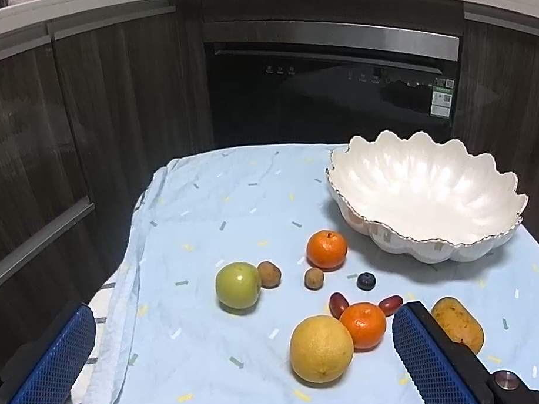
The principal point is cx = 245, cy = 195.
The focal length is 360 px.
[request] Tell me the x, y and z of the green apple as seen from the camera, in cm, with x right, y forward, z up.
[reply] [-0.6, 34.1, -8.1]
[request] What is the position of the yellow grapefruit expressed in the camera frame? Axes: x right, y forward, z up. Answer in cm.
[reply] [6.0, 26.1, -11.5]
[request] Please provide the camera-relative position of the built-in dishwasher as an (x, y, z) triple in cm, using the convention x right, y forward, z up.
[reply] [19.1, 75.1, 24.2]
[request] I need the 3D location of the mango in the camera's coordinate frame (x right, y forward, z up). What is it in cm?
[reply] [19.7, 27.6, -11.1]
